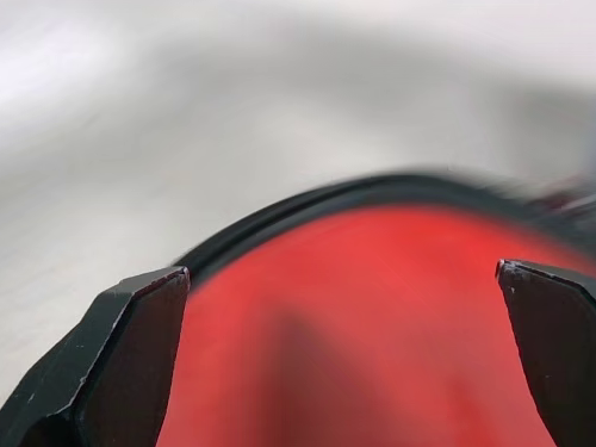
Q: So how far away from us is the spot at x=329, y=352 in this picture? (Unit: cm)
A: 11.9 centimeters
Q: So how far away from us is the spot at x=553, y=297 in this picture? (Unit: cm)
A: 8.4 centimeters
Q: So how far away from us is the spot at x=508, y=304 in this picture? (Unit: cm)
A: 10.2 centimeters
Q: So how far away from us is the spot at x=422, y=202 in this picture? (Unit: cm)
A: 15.1 centimeters
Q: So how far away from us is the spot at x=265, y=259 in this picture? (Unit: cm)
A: 14.1 centimeters
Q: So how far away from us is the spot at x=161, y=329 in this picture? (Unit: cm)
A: 8.6 centimeters
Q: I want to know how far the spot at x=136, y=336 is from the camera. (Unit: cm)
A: 7.4 centimeters
